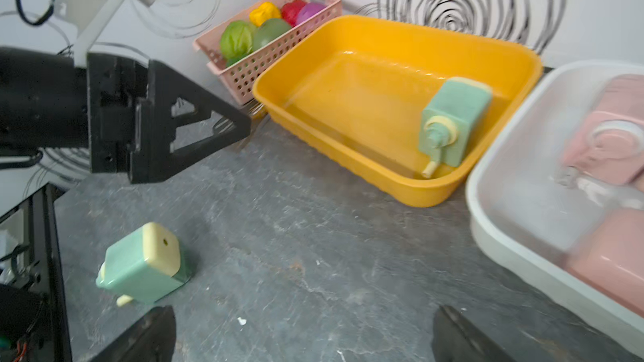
One statement says the mint green sharpener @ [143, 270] is right of the image centre; another says it is left. Which should be rejected, the second or the first? the first
Suppose the image is mirrored across its vertical midline. Is the white storage box @ [530, 216] then right or left of centre? left
